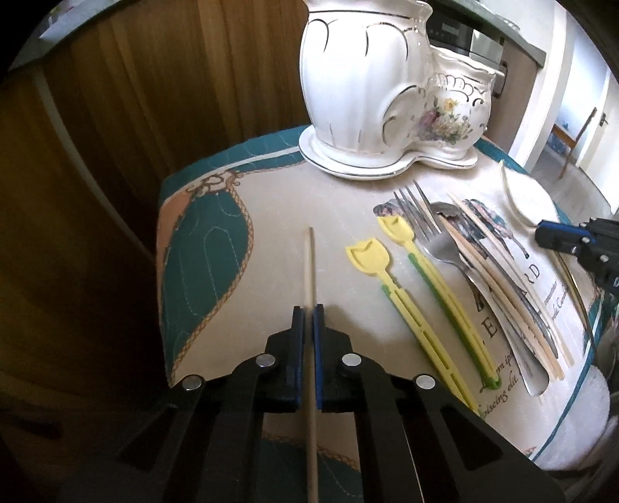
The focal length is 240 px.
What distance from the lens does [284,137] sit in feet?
0.741

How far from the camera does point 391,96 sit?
11.2 centimetres

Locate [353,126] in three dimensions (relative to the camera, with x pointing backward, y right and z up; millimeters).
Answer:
(-138, 29, 85)

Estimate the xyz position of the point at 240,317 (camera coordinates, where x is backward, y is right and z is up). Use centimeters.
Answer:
(-12.8, -3.9, -3.5)

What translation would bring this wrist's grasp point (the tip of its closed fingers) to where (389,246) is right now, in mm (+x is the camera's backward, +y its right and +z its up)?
(-23, 53, 41)

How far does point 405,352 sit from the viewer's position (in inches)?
4.50

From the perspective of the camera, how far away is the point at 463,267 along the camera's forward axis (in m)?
0.140

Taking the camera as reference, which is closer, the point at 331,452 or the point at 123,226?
the point at 331,452

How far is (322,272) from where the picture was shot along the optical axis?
0.471 feet

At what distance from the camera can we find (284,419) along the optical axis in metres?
0.097

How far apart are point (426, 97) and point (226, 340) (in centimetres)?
19.5

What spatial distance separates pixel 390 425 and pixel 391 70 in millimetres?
158

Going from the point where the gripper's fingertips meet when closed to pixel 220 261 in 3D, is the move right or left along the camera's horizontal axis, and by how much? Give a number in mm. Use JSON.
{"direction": "left", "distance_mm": 58}

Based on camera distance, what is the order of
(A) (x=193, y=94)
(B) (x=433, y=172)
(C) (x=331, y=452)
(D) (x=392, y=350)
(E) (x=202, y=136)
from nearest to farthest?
(C) (x=331, y=452), (D) (x=392, y=350), (B) (x=433, y=172), (A) (x=193, y=94), (E) (x=202, y=136)

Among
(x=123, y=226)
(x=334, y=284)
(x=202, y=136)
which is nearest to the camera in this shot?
(x=334, y=284)

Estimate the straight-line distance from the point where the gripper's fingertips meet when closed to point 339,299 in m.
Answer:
0.020

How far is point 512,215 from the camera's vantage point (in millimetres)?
168

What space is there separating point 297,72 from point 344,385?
1.361ft

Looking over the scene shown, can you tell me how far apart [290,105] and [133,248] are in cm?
41.1

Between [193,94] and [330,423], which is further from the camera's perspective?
[193,94]

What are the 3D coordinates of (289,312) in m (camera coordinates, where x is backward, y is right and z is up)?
(-0.130, -0.011, -0.031)

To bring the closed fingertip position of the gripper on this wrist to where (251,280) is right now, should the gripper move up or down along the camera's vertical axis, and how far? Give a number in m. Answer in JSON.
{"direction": "up", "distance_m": 0.020}

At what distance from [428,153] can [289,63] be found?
0.901 feet

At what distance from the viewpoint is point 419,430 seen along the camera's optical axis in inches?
1.87

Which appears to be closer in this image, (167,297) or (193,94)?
(167,297)

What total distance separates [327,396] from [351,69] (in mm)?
154

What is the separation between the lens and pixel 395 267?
0.473ft
